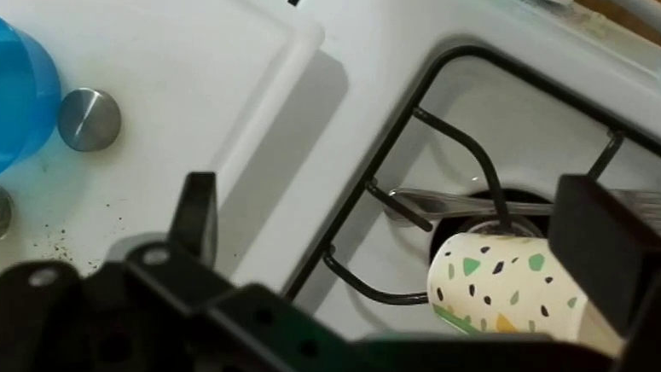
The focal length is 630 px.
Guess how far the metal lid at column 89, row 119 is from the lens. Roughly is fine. Close to 437 mm.
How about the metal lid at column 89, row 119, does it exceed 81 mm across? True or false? false
